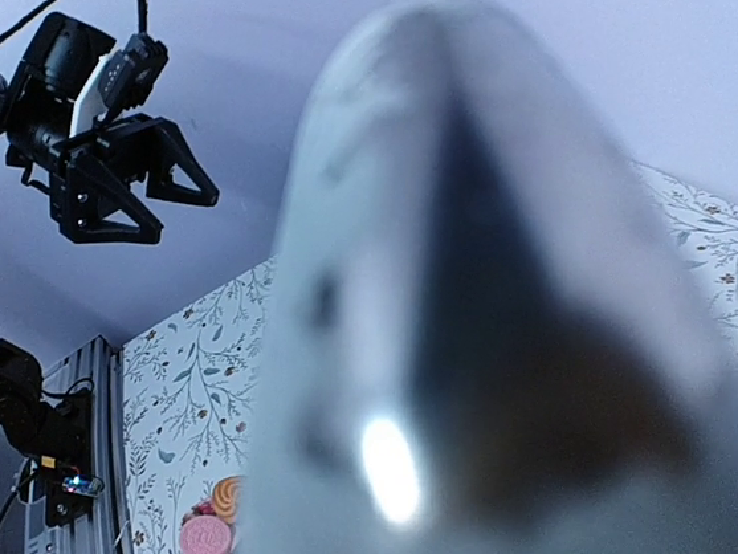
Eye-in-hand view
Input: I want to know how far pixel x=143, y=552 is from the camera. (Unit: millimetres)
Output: 318 mm.
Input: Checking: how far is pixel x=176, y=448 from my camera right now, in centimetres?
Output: 40.3 cm.
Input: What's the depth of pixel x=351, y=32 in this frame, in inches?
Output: 22.8 in.
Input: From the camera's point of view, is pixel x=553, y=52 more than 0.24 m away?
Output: Yes.
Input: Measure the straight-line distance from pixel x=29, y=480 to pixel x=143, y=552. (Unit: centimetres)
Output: 24.8 cm.
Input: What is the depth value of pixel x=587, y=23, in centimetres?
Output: 44.7 cm.
